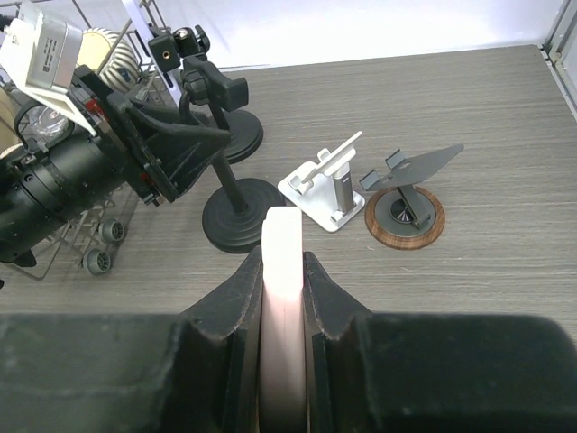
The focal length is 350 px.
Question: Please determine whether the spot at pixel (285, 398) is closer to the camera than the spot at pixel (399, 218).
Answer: Yes

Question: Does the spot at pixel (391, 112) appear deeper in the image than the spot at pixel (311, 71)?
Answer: No

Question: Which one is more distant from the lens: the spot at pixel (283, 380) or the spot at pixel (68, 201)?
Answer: The spot at pixel (68, 201)

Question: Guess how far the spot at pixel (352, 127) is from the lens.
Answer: 53.3 cm

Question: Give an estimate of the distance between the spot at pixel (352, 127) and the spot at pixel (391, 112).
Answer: 6.7 cm

